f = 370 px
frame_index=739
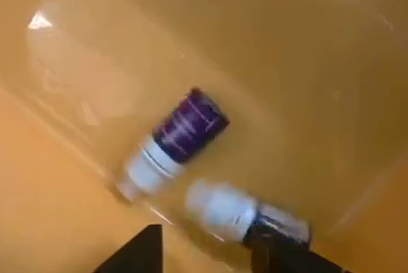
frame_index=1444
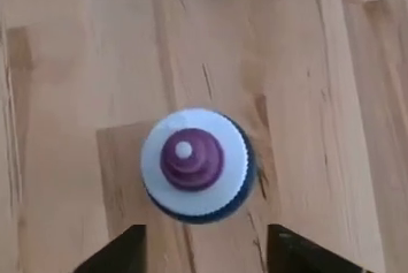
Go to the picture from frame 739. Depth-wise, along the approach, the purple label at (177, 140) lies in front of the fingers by 3.5 cm.
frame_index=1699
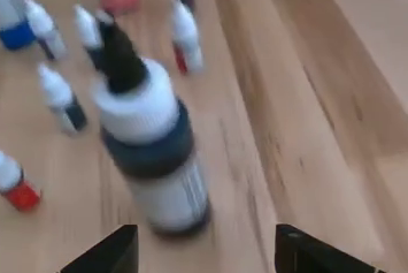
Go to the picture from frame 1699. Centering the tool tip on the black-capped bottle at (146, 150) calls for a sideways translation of 2.1 cm to the left.
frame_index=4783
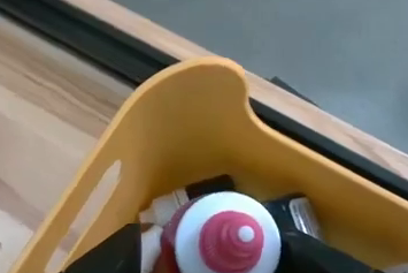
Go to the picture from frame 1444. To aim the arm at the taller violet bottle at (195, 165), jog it 0.6 cm to the left and 2.8 cm up.
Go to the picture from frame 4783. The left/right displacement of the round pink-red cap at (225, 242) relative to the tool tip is 0.2 cm to the right.
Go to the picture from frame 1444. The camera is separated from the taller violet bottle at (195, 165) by 8.6 cm.
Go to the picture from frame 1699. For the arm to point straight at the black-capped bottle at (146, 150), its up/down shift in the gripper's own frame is 1.8 cm up.
